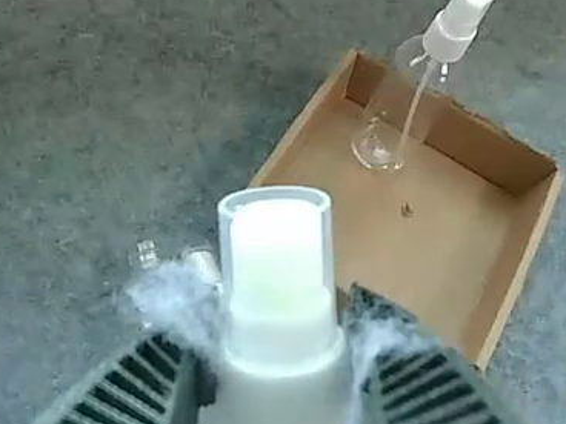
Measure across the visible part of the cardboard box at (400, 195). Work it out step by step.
Actual size ≈ 16.3 cm
Edges: (288, 131), (528, 269)
Apparent size = √((528 - 288)² + (269 - 131)²) = 277 px
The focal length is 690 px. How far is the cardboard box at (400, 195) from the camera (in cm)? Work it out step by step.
Distance = focal length · actual size / apparent size = 690 · 16.3 / 277 = 40.6 cm
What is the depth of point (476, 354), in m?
0.379
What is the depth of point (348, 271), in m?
0.409
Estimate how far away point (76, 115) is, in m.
0.430
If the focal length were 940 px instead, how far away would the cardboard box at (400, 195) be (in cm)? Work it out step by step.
Distance = focal length · actual size / apparent size = 940 · 16.3 / 277 = 55.3 cm
